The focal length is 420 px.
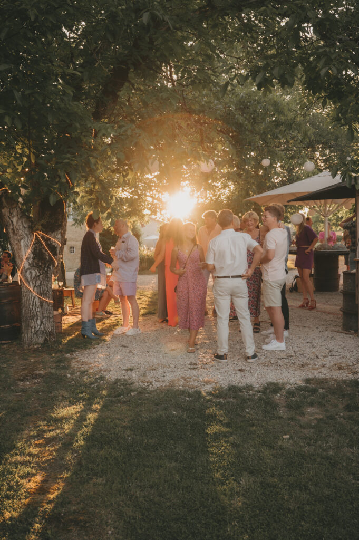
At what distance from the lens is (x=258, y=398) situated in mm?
4254

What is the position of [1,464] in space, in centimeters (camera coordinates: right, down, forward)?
(-132, 144, 314)

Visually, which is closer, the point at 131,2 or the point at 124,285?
the point at 131,2

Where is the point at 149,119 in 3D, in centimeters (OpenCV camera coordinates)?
(-43, -217, 612)

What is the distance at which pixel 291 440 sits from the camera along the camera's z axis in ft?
11.0

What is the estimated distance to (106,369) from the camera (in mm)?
5457

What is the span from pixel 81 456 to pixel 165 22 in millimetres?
4948

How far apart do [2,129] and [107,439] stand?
377 centimetres

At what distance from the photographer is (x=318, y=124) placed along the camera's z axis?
20.7 m

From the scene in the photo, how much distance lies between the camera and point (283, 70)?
436 cm

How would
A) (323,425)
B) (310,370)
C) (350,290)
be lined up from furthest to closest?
(350,290) → (310,370) → (323,425)

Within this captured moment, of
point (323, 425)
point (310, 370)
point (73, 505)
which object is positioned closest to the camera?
point (73, 505)

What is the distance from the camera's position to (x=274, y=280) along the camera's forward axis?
6039mm

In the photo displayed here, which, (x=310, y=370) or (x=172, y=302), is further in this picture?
(x=172, y=302)

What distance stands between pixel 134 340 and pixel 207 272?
1690 mm

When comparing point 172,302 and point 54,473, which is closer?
point 54,473

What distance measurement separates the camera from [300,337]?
686 cm

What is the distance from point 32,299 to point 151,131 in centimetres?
322

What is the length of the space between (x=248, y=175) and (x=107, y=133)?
1230 centimetres

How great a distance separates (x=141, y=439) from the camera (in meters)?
3.44

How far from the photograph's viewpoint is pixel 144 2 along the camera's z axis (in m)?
4.72

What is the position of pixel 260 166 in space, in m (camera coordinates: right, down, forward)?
(3.05, -3.91, 16.00)

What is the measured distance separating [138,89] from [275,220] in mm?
3024
